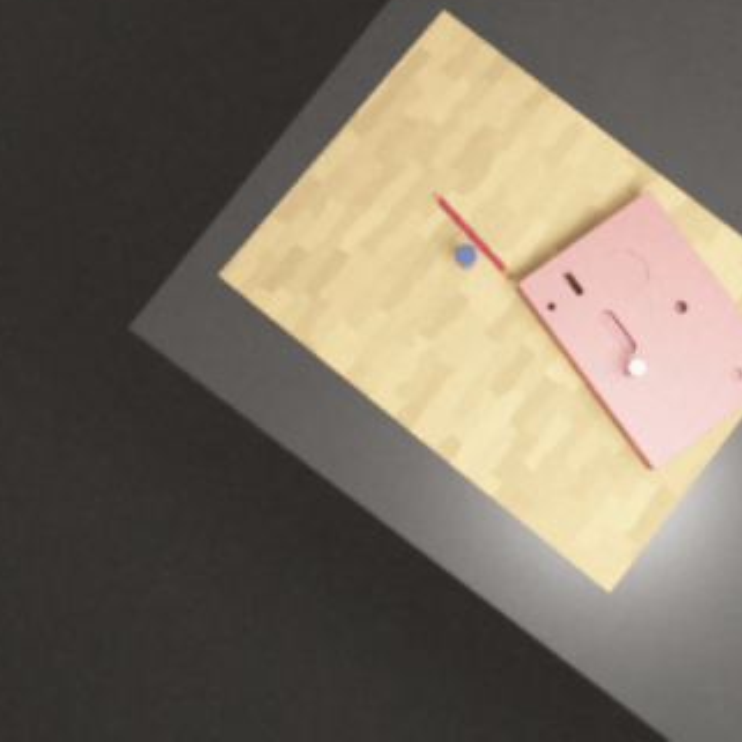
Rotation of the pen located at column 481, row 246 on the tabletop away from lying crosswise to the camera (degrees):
48
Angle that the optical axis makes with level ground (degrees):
83
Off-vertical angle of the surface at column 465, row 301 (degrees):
90
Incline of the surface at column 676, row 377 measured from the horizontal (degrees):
0
